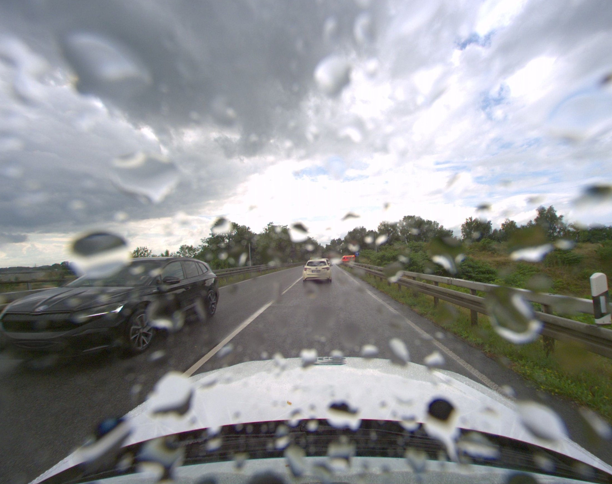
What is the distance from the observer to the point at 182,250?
61521 millimetres

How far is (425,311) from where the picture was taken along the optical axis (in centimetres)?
685

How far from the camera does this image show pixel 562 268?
46.6 metres

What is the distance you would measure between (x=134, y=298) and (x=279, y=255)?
52.1 meters

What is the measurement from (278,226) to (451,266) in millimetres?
41152

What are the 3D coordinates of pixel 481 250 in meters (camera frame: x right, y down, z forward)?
(39.09, 1.91, 57.88)

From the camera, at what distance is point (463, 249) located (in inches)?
2263

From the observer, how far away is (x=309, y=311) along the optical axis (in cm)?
738

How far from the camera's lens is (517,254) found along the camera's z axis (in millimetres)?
56024

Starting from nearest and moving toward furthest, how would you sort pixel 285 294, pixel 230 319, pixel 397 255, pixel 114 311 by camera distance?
1. pixel 114 311
2. pixel 230 319
3. pixel 285 294
4. pixel 397 255

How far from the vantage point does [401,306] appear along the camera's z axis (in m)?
7.84

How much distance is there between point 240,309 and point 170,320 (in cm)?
291

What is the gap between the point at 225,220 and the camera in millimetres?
69163

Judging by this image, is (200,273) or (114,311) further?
(200,273)

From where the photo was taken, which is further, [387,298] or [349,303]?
[387,298]

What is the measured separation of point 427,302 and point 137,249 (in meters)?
68.4

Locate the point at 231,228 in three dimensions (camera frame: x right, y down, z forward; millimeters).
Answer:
(-17757, -3146, 65366)

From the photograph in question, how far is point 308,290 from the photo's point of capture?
1256cm

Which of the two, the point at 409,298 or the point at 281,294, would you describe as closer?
the point at 409,298

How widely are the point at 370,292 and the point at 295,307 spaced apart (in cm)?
447

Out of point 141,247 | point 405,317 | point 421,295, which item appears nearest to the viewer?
point 405,317

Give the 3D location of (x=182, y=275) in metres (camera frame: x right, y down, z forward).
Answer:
(-3.33, 0.90, 7.41)

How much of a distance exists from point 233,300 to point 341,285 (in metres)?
6.14
